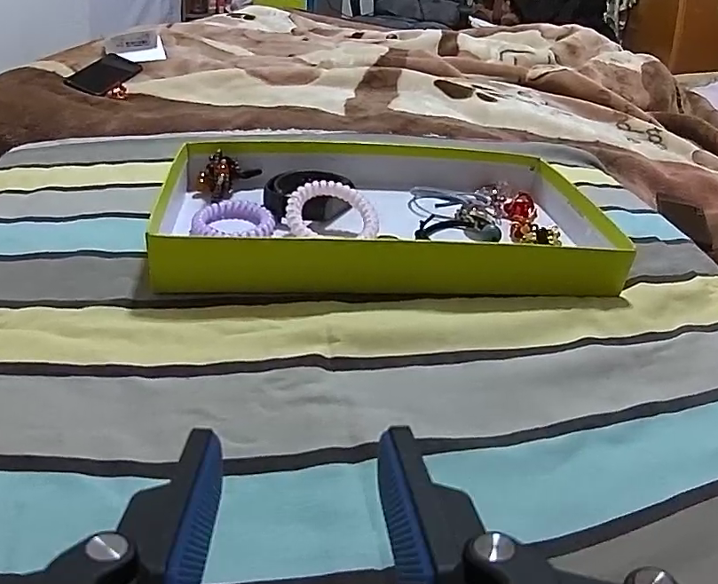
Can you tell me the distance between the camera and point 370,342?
25.1cm

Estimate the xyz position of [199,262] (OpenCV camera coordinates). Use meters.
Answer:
(-0.078, -0.015, 0.261)

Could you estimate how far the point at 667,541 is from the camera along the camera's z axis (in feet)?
0.558

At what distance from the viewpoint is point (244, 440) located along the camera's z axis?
7.76 inches

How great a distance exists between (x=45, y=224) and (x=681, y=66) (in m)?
2.129

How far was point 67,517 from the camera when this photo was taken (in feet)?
0.506

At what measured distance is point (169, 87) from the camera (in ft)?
2.724

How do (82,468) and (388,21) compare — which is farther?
(388,21)

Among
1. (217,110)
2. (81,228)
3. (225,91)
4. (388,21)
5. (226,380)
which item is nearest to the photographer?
(226,380)

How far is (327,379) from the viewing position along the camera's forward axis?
0.748 feet

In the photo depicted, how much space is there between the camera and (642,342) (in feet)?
0.909

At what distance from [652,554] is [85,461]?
21.4 cm

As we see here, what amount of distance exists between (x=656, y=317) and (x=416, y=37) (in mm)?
1234

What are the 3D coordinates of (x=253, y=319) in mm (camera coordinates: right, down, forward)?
(-50, 13, 257)

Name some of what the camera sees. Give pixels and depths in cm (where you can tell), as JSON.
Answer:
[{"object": "shallow lime-green cardboard tray", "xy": [385, 266], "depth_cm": 27.7}, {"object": "pale pink coiled hair tie", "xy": [334, 209]}, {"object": "lilac coiled hair tie", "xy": [232, 222]}, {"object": "striped cloth", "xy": [287, 404], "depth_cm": 21.4}]

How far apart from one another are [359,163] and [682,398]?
0.897 feet

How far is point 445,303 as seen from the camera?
0.934 feet

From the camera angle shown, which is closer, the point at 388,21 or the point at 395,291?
the point at 395,291
